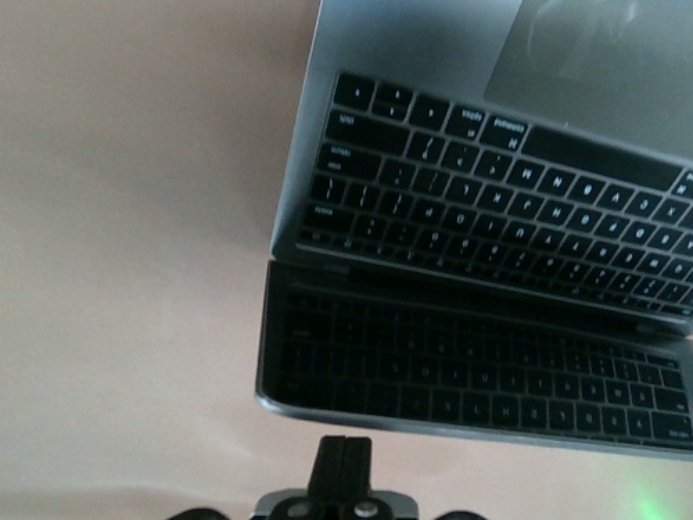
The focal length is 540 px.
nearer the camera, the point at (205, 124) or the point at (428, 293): point at (205, 124)
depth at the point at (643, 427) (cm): 28.8
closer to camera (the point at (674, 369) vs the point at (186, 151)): point at (186, 151)
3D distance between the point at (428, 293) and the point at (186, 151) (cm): 16.1
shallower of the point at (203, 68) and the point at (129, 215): point at (203, 68)
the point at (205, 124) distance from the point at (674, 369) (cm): 32.2
